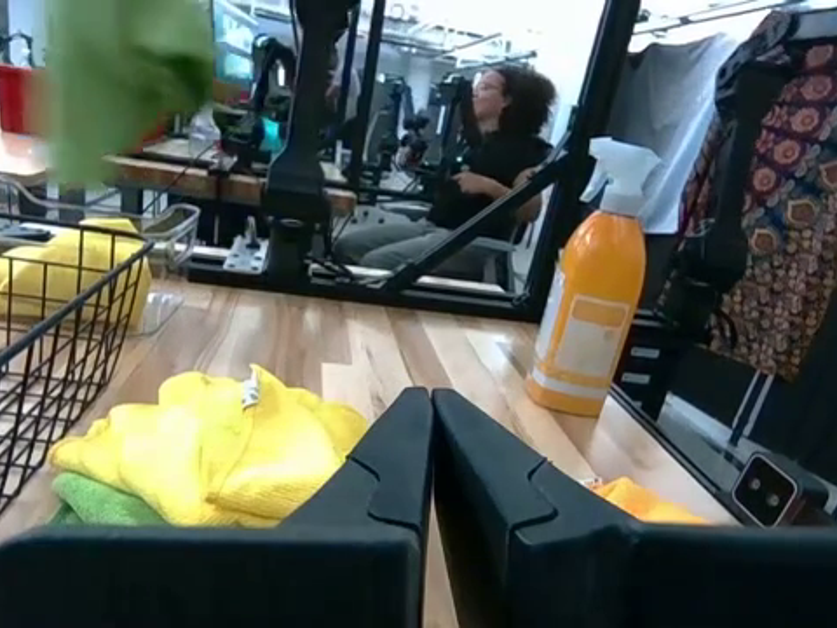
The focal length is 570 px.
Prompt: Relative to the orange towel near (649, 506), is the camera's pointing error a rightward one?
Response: No

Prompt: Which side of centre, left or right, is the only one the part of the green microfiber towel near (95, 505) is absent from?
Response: Right

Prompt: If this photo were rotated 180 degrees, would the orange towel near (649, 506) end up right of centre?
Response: No

